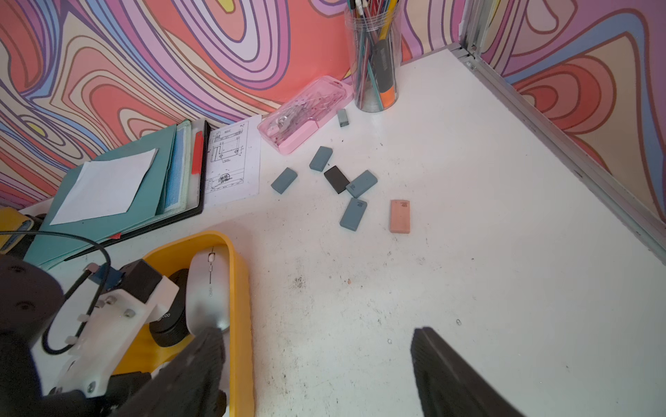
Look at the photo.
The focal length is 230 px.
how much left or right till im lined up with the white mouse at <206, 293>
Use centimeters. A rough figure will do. Left: 14 cm.
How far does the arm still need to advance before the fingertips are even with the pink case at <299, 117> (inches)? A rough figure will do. 18 in.
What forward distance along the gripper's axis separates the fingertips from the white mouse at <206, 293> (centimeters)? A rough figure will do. 15 cm.
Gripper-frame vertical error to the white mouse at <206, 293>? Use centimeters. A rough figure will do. Down: 13 cm.
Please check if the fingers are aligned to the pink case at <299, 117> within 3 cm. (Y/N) N.
